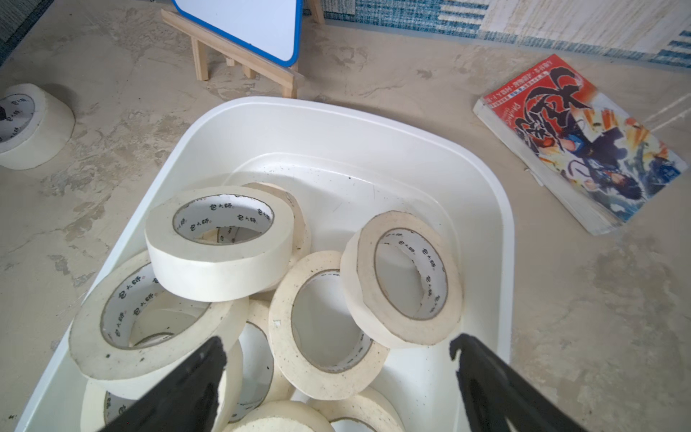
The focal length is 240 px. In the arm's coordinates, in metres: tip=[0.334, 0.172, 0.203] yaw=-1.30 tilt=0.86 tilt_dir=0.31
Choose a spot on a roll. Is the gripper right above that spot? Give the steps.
Roll: pixel (394, 228)
Going straight down, the gripper lands at: (350, 332)
Error right in the picture ≈ 0.045 m
Error up in the picture ≈ 0.091 m
Picture right, in the arm's axes = (cos(yaw), sin(yaw)) = (cos(-1.30), sin(-1.30)) = (0.267, -0.964)
Picture up, in the arm's axes = (-sin(yaw), cos(yaw)) = (0.964, 0.267)
Move = error right * picture right + error up * picture up = 0.045 * (0.267, -0.964) + 0.091 * (0.964, 0.267) = (0.100, -0.019) m
New position = tip + move = (0.334, 0.172) + (0.100, -0.019) = (0.434, 0.153) m
Length of the move = sqrt(0.100^2 + (-0.019)^2) = 0.102 m
Lined up (within 0.02 m)? 0.102 >= 0.02, so no
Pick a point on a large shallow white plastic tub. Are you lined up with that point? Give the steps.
Large shallow white plastic tub: pixel (358, 165)
Going straight down, the gripper lands at: (350, 332)
Error right in the picture ≈ 0.012 m
Error up in the picture ≈ 0.185 m
Picture right, in the arm's axes = (cos(yaw), sin(yaw)) = (cos(-1.30), sin(-1.30)) = (0.267, -0.964)
Picture up, in the arm's axes = (-sin(yaw), cos(yaw)) = (0.964, 0.267)
Move = error right * picture right + error up * picture up = 0.012 * (0.267, -0.964) + 0.185 * (0.964, 0.267) = (0.182, 0.038) m
New position = tip + move = (0.334, 0.172) + (0.182, 0.038) = (0.516, 0.210) m
Length of the move = sqrt(0.182^2 + 0.038^2) = 0.186 m
Lined up (within 0.02 m)? 0.186 >= 0.02, so no
